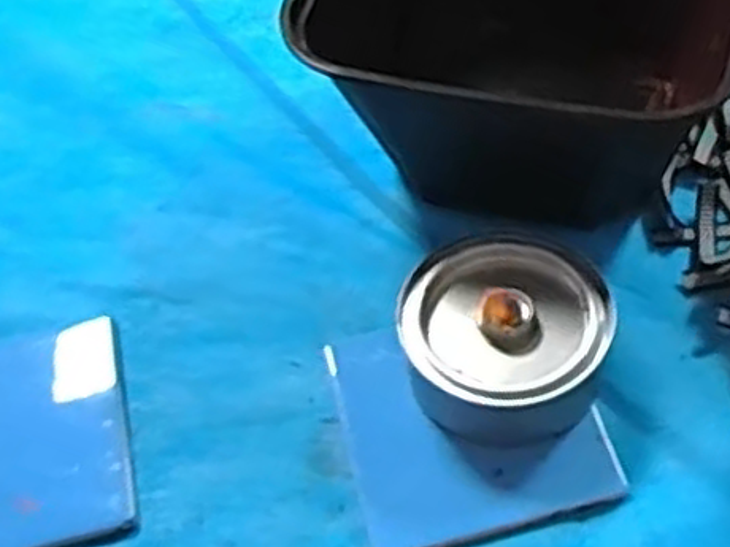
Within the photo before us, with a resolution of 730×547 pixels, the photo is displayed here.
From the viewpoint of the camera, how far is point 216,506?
16.95 inches

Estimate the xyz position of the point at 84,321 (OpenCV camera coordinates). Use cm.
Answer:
(-12.8, 2.4, 50.3)

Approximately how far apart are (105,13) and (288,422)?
32.7 centimetres

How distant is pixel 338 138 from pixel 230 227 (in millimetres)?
80

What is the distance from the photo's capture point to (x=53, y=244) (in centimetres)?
54.3

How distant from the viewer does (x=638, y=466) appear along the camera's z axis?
404mm

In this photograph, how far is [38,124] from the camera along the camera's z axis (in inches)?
24.17

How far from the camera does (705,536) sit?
382 millimetres

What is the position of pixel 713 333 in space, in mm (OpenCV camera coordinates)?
(155, 27, 442)

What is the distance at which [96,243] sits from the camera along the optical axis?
1.758 feet

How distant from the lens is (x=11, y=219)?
1.851 ft

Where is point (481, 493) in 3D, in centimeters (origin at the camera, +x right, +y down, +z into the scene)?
(4.8, 8.9, 40.8)

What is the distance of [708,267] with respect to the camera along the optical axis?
456 millimetres

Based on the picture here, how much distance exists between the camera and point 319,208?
0.518 m
